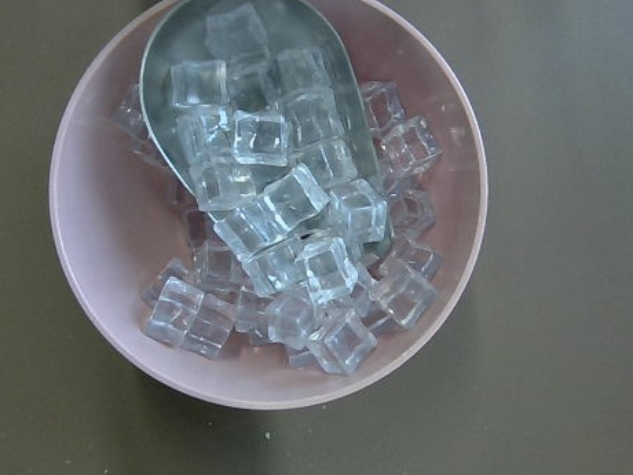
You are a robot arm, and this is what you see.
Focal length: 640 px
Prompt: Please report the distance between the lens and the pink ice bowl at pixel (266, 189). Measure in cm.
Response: 29.9

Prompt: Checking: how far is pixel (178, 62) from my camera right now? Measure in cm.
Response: 29.8

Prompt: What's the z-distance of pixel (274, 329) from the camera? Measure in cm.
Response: 30.9

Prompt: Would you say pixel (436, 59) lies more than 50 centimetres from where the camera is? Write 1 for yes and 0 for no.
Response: 0

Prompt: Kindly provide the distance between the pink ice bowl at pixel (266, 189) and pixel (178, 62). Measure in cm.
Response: 7.1

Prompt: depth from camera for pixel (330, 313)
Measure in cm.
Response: 29.8

